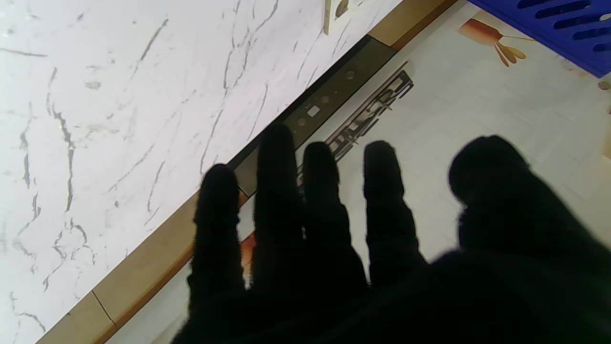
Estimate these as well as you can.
(1) depth from camera for the spot at pixel [360, 232]
A. 56.3 cm
B. 33.8 cm
Solution: A. 56.3 cm
(2) depth from camera for the spot at pixel [131, 330]
A. 50.1 cm
B. 10.6 cm
C. 17.7 cm
D. 29.8 cm
Solution: A. 50.1 cm
(3) depth from camera for the spot at pixel [157, 240]
A. 54.6 cm
B. 112.3 cm
C. 12.9 cm
D. 26.6 cm
Solution: A. 54.6 cm
(4) depth from camera for the spot at pixel [358, 152]
A. 60.9 cm
B. 131.5 cm
Solution: A. 60.9 cm
(5) depth from camera for the spot at pixel [169, 252]
A. 54.4 cm
B. 23.3 cm
C. 83.2 cm
D. 35.6 cm
Solution: A. 54.4 cm
(6) depth from camera for the spot at pixel [145, 248]
A. 433.2 cm
B. 216.4 cm
C. 108.1 cm
D. 54.0 cm
Solution: D. 54.0 cm
(7) Report the point-to-point distance between the spot at pixel [157, 240] and the spot at pixel [358, 152].
A. 84.9 cm
B. 150.0 cm
C. 265.2 cm
D. 48.0 cm
Solution: D. 48.0 cm
